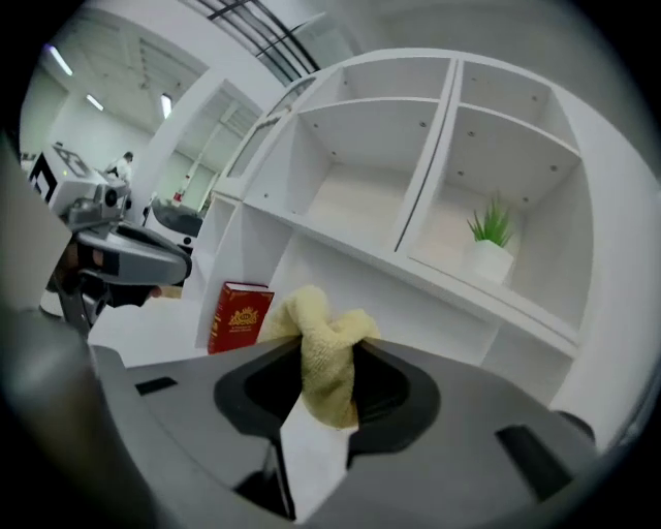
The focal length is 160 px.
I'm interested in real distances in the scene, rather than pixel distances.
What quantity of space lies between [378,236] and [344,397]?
1.339 ft

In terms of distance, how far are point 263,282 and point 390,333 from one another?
44.7 centimetres

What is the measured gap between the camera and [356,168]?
50.8 centimetres

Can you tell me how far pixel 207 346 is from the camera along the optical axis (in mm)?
422

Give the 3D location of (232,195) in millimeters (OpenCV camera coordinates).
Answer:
(-282, -190, 387)

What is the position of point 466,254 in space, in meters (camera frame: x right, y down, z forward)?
(0.329, -0.017, 0.308)

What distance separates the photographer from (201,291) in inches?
23.12

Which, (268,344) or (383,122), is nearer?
(268,344)

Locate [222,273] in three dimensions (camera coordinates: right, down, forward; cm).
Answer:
(-31.6, 3.4, 40.2)

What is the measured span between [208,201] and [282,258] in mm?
6508

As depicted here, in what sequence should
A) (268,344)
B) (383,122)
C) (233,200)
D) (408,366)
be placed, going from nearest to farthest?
(408,366) < (268,344) < (383,122) < (233,200)

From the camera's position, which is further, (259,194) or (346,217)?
(346,217)

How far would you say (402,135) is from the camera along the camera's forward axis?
0.296 metres

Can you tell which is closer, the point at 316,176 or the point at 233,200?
the point at 233,200

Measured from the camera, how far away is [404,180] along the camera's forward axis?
41.8 centimetres

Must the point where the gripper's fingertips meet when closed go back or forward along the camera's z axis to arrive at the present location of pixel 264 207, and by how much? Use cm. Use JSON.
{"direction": "forward", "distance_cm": 20.9}

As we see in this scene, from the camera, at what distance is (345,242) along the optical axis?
20.7 cm

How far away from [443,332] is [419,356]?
13.95 inches

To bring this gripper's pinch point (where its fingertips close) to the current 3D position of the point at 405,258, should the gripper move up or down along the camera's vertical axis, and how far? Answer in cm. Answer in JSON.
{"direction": "up", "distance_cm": 5.6}

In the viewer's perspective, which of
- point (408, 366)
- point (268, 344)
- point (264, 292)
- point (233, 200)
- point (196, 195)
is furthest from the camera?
point (196, 195)

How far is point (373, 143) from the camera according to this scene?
0.368 m

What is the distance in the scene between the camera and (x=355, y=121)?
31.7 cm

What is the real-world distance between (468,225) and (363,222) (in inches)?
11.44

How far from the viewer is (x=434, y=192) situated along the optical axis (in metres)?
0.164

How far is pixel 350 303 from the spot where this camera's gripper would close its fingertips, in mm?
354

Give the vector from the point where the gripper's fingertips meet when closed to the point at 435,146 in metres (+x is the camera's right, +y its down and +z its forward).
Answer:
(0.155, -0.216, 0.059)

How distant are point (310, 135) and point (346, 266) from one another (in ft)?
1.461
